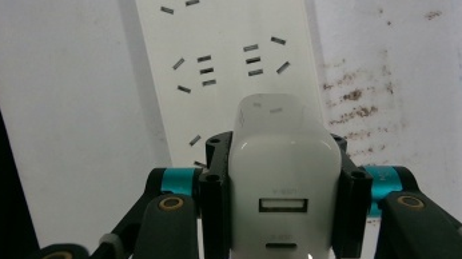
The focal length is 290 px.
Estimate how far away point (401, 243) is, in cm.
6.0
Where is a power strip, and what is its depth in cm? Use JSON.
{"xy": [226, 34], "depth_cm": 15.0}
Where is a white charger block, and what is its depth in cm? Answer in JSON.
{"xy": [285, 152], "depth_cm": 7.6}
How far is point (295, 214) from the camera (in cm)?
8.2
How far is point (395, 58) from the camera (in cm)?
16.5
